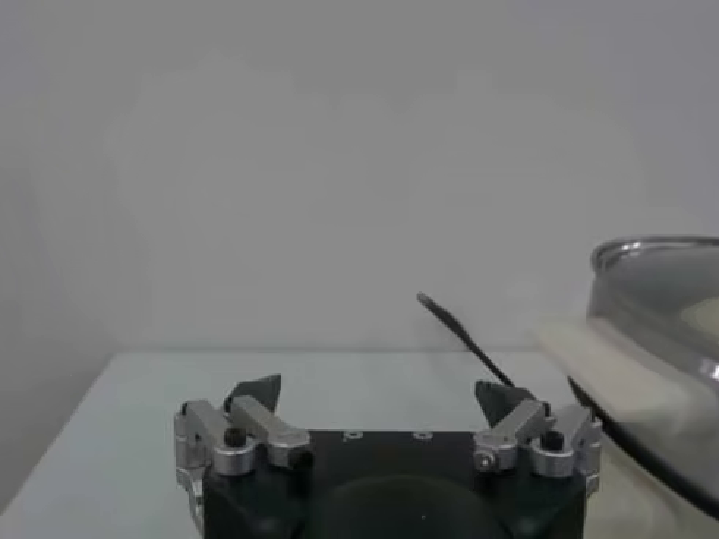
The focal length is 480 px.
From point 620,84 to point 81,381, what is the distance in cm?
71.4

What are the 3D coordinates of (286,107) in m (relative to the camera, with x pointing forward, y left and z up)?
(0.505, 0.077, 0.170)

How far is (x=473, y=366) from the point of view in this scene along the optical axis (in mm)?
589

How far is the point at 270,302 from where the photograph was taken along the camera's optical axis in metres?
0.573

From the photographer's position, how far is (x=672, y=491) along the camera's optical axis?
217 mm

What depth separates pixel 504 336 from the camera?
64.2 cm

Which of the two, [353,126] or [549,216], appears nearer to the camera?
[353,126]

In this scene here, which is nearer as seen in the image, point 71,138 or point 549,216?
point 71,138

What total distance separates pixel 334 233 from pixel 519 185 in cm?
22.5

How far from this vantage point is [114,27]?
18.13 inches

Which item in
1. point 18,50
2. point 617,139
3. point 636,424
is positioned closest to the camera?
point 636,424

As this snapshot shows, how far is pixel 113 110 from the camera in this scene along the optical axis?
485 mm

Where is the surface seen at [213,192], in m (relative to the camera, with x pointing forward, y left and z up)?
(0.524, 0.160, 0.084)

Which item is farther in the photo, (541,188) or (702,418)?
(541,188)

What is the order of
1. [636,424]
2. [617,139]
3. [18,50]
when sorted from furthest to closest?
1. [617,139]
2. [18,50]
3. [636,424]

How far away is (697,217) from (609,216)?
128mm

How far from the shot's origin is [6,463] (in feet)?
1.906

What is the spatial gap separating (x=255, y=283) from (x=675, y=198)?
0.536 meters

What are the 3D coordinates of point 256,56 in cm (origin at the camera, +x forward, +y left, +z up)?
(48.5, 10.4, 21.5)

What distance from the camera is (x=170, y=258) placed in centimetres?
54.2

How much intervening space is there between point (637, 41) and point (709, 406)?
477 millimetres

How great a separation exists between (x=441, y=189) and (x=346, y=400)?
10.18 inches

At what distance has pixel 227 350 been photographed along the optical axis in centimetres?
58.3
